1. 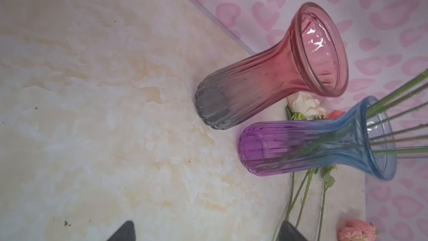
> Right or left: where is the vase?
right
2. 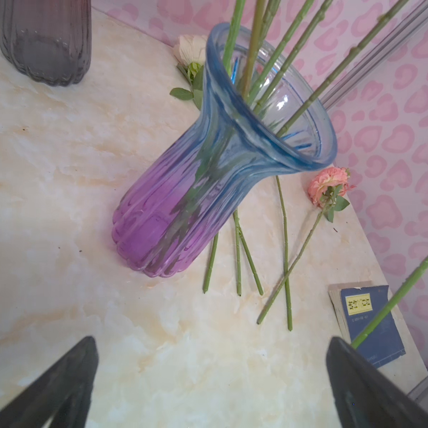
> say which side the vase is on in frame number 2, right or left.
left
